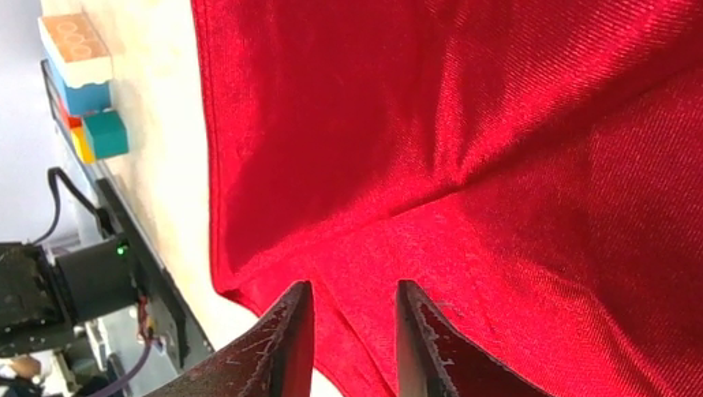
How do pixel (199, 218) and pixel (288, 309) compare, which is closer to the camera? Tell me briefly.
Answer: Going with pixel (288, 309).
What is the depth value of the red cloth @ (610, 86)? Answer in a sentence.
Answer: The depth is 105 mm.
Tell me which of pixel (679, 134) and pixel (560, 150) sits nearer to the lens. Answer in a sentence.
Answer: That's pixel (679, 134).
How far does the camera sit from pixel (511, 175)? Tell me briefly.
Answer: Somewhere near 133 mm.
